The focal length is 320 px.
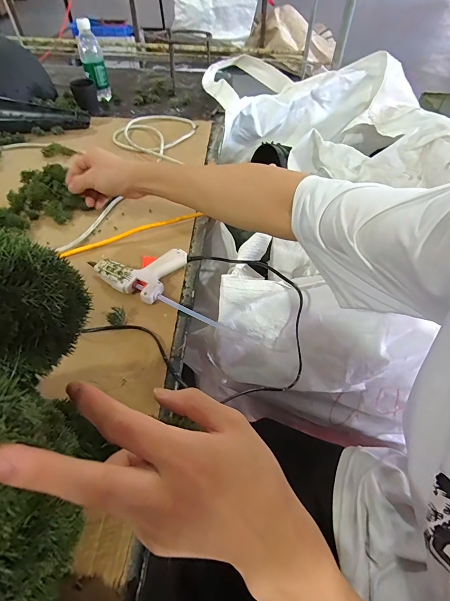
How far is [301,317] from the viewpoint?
1.548 feet

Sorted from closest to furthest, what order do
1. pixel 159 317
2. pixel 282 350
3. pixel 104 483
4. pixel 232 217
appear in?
1. pixel 104 483
2. pixel 232 217
3. pixel 159 317
4. pixel 282 350

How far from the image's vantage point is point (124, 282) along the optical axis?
1.581ft

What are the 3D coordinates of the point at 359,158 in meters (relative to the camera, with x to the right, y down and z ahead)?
(0.355, -0.374, 0.834)

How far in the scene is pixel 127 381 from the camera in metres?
0.406

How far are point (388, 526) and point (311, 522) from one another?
0.270 m

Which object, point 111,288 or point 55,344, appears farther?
point 111,288

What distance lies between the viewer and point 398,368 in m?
0.496

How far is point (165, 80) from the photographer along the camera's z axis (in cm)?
110.5

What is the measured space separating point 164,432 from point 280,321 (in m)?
0.311

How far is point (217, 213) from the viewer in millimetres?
436

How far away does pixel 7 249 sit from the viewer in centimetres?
17.7

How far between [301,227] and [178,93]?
95.1cm

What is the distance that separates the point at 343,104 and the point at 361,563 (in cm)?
132.2

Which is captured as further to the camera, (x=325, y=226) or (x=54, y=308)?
(x=325, y=226)

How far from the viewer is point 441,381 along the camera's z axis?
0.274 meters

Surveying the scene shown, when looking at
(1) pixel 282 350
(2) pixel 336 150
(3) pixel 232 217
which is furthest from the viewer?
(2) pixel 336 150

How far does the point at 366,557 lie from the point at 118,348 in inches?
15.77

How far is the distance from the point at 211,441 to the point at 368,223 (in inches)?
9.11

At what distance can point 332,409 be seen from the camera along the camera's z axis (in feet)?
2.018

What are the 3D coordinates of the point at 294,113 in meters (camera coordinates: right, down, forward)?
(0.255, -0.681, 1.155)

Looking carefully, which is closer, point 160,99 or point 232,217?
point 232,217

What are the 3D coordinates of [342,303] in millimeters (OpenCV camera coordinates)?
(152, 4, 410)
